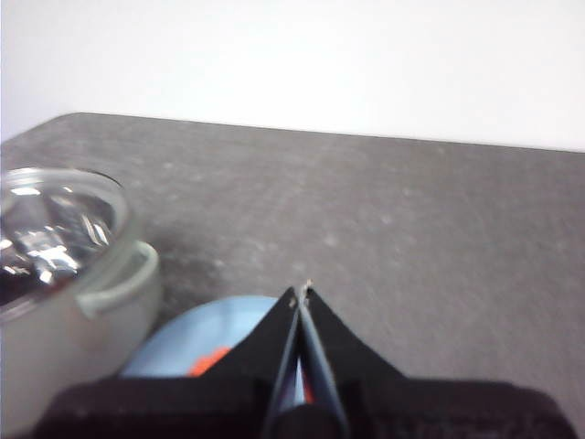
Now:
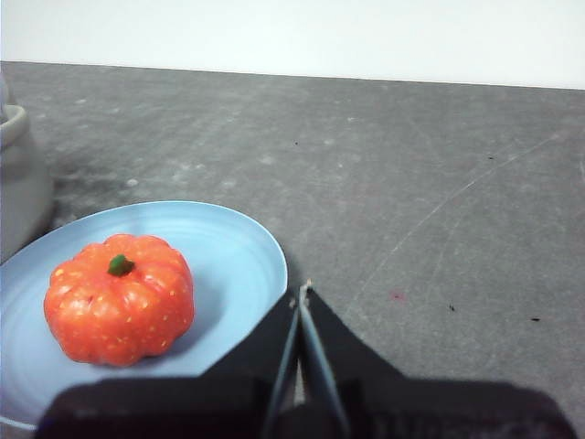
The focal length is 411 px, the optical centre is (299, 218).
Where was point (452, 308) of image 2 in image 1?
hidden
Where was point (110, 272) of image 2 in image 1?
hidden
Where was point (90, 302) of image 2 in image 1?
hidden
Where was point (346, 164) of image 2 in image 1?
[403, 248]
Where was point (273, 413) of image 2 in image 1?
on the gripper
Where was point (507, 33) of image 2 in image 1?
[565, 102]
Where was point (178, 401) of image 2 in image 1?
on the gripper
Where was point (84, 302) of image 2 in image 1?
hidden
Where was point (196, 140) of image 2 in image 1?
[268, 215]
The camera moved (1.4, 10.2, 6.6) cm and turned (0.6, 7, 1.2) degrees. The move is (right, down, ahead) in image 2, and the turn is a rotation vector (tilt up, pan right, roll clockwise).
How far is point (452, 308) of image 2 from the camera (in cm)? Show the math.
Same point in image 1: hidden, so can't triangulate
Depth ≈ 28.4 cm
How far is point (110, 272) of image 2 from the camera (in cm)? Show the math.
Same point in image 1: hidden, so can't triangulate
Depth ≈ 23.2 cm
